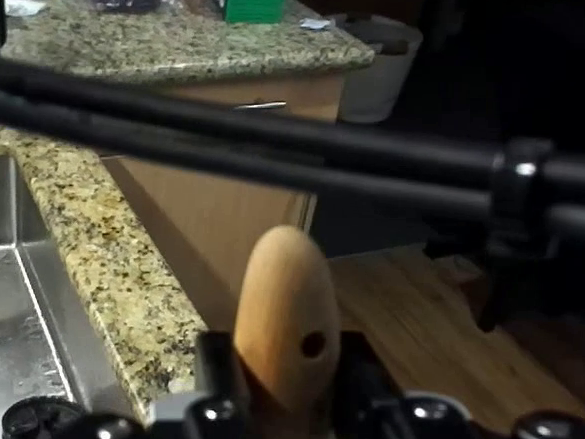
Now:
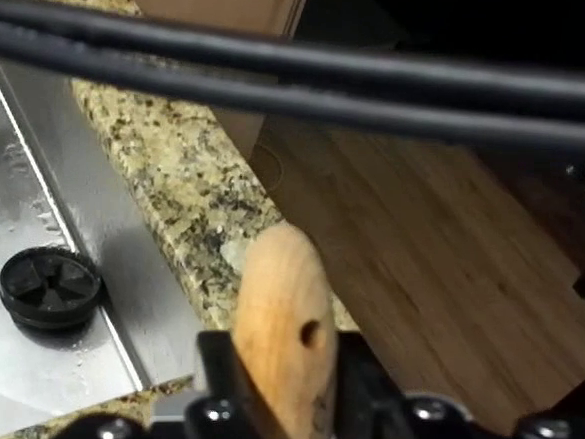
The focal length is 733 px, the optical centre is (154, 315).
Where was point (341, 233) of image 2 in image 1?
hidden
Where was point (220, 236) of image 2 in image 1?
[169, 374]
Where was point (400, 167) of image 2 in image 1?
[434, 355]
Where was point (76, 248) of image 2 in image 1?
[73, 398]
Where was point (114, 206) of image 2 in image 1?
[94, 356]
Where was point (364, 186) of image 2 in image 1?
[399, 373]
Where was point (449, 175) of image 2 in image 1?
[485, 362]
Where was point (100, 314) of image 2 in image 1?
out of view
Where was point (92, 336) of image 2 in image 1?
out of view
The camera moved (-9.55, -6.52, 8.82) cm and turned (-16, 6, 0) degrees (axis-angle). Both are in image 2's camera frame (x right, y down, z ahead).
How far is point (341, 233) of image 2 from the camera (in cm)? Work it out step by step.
Match in image 1: hidden, so can't triangulate
Estimated depth ≈ 173.4 cm
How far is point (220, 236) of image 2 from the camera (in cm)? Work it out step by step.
Match in image 1: (169, 374)
Lens distortion: small
With the camera's turn undone = (169, 374) rotated by (16, -6, 0) degrees = (91, 167)
Disparity in x = 91 − 220 = -129 px
Pixels from centre = 91 − 154 = -63 px
Depth = (focal length × move right − pixels from centre × move ahead) ÷ disparity = (733 × (-9.55) − (-63) × 8.82) ÷ (-129) = (-7000.15 − (-555.66)) ÷ (-129) = -6444.49 ÷ (-129) = 50.0 cm
